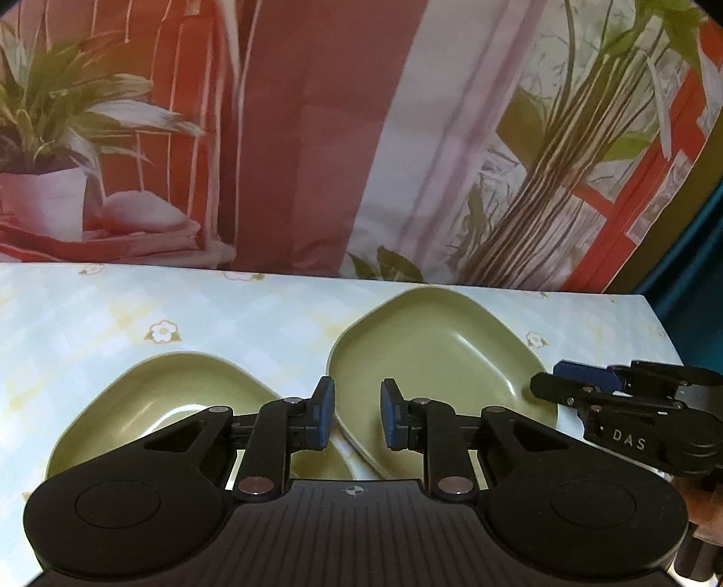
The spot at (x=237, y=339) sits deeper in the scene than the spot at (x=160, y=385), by 60 millimeters.
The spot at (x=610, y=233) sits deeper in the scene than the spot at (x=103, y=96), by 162 millimeters.
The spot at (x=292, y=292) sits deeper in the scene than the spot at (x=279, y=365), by 49 millimeters.
